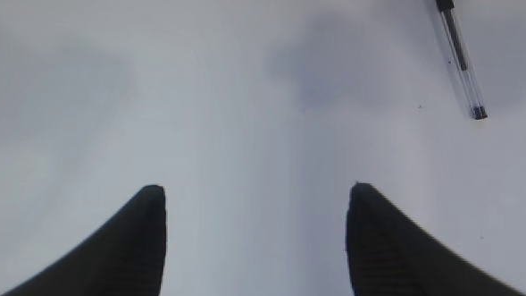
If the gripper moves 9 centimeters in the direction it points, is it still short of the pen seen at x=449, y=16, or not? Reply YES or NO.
YES
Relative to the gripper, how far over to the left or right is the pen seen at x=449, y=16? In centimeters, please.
right: 14.4
